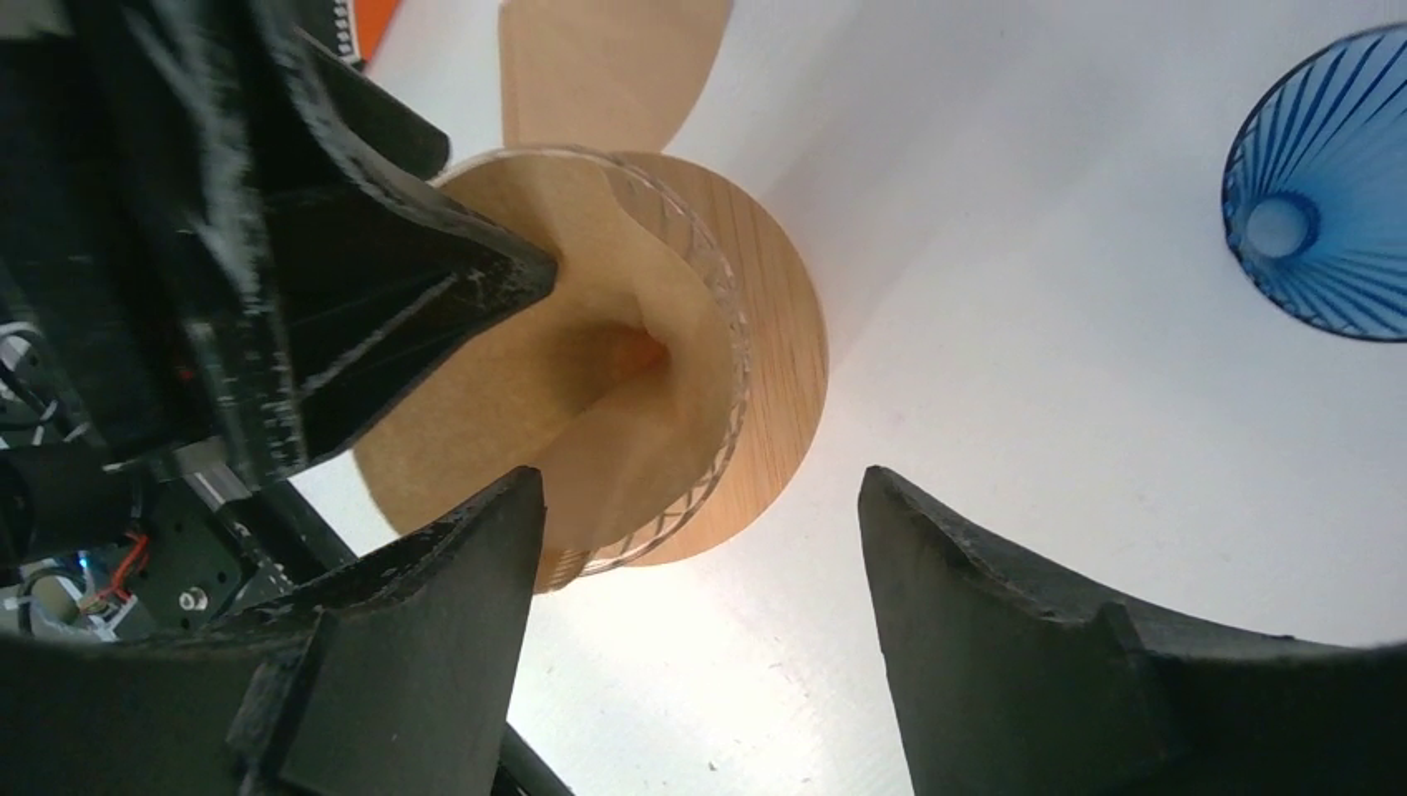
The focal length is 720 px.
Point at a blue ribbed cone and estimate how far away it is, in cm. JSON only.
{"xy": [1316, 165], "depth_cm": 25.1}
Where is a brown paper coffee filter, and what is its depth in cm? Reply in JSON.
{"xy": [588, 390], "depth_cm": 20.7}
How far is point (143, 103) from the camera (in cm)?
9.1
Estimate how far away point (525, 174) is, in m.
0.147
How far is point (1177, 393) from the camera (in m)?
0.299
